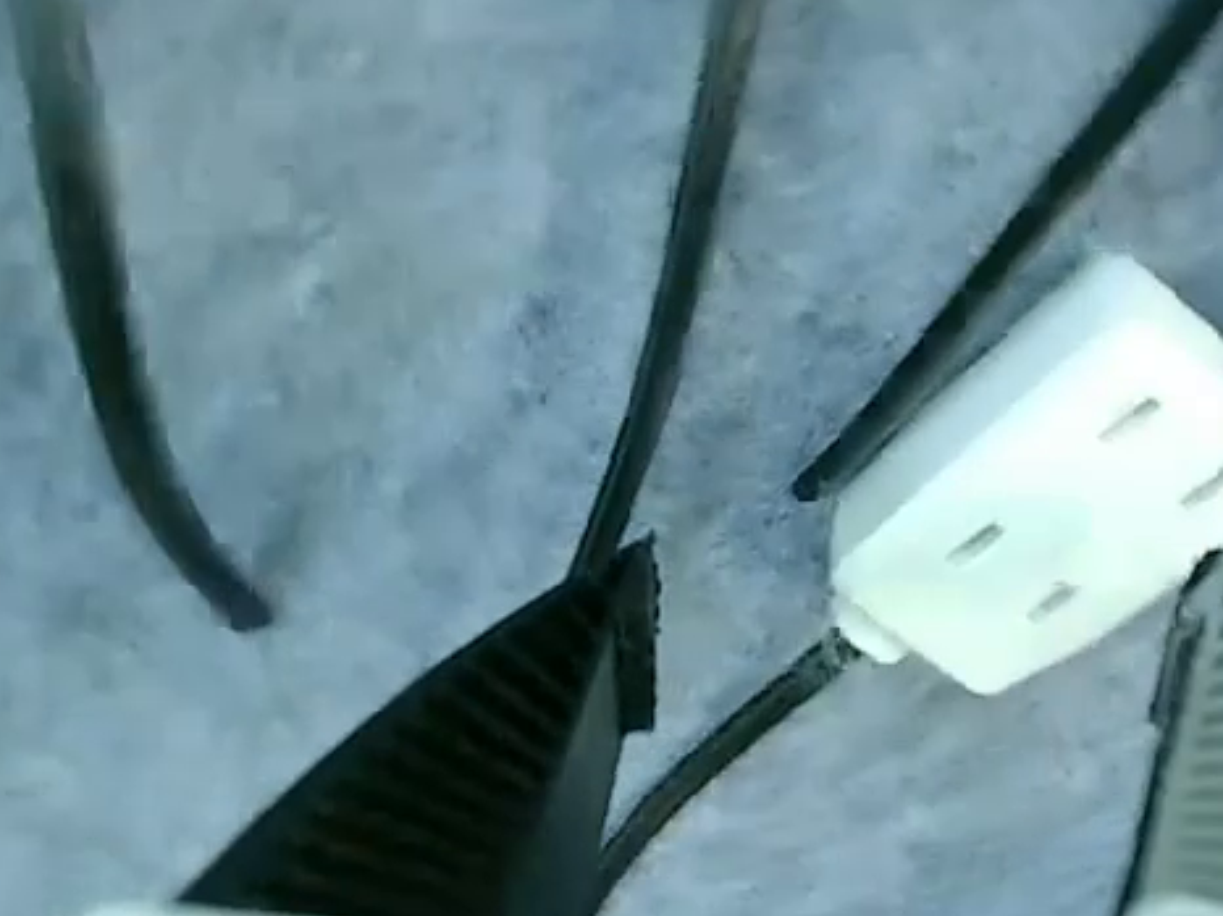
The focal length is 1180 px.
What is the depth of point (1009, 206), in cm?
13.9
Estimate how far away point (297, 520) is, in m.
0.15
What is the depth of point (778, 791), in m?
0.18
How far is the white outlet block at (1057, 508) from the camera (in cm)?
14.9
